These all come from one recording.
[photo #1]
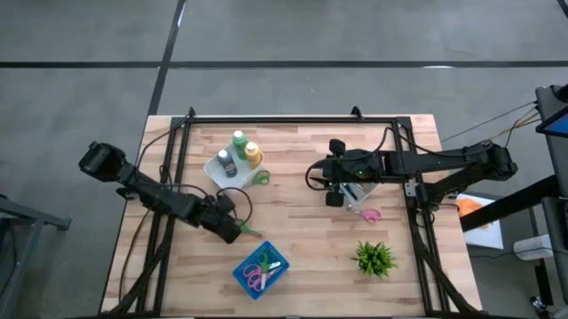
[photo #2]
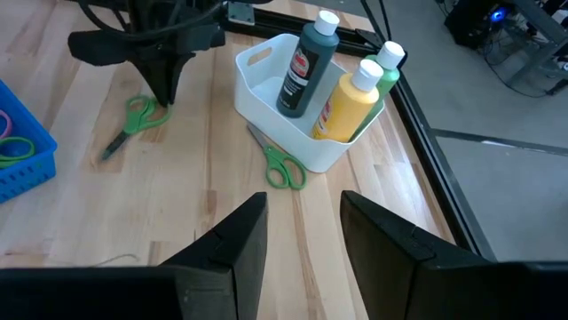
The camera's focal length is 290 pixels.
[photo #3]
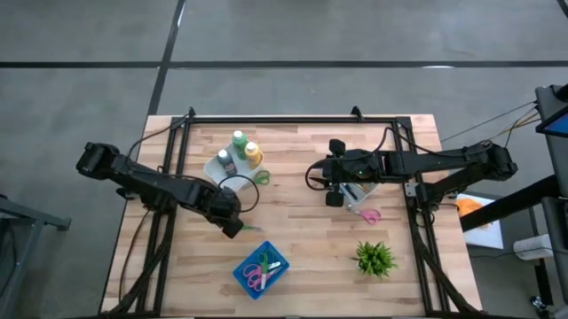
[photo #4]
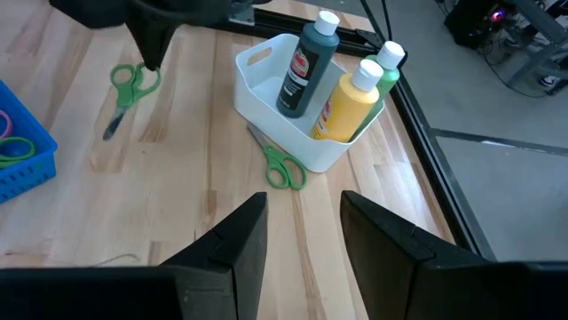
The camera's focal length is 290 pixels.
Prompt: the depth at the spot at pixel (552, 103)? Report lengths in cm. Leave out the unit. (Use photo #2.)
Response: 292.4

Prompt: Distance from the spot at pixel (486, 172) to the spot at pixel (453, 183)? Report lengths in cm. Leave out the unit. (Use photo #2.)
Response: 188.8

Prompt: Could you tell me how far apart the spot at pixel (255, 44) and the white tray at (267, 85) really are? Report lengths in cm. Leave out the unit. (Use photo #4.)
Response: 12.2

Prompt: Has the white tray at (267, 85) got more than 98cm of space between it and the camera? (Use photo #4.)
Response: No.

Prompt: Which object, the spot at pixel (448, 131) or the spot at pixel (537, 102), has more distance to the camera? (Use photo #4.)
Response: spot at pixel (537, 102)

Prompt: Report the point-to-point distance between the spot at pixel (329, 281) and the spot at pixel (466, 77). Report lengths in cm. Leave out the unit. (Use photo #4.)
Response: 306.5

